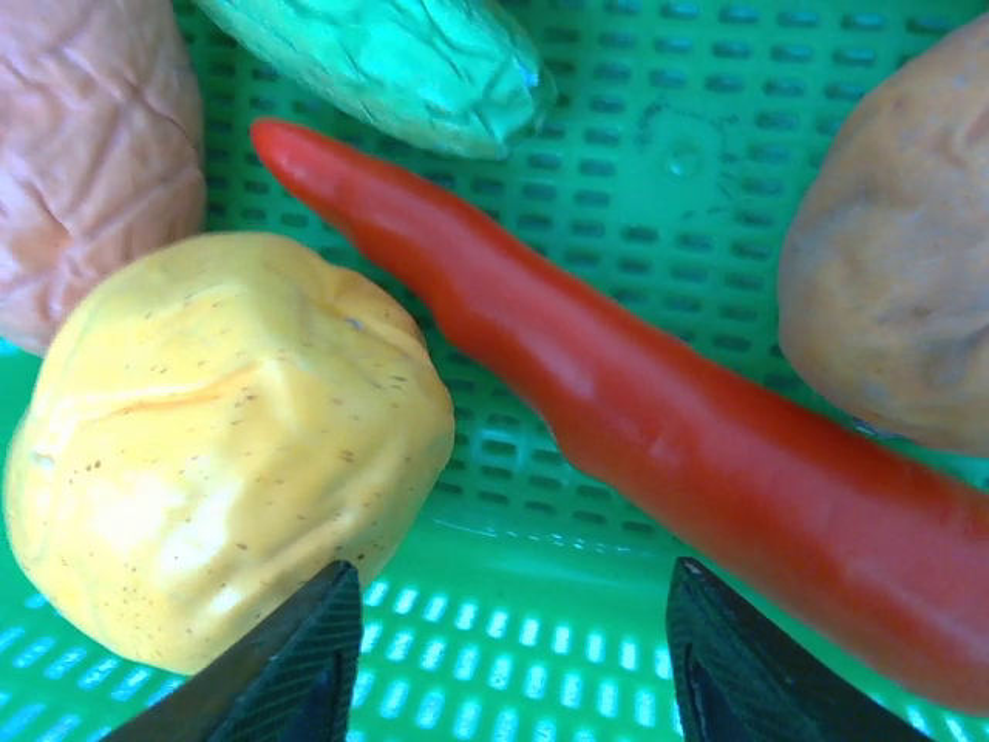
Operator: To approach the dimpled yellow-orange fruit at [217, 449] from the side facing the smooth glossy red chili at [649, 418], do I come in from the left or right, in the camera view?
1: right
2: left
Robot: 1
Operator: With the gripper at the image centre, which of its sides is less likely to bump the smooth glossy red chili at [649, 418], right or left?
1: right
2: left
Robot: 2
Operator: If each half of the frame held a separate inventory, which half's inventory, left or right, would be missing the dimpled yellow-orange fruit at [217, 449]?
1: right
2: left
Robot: 1
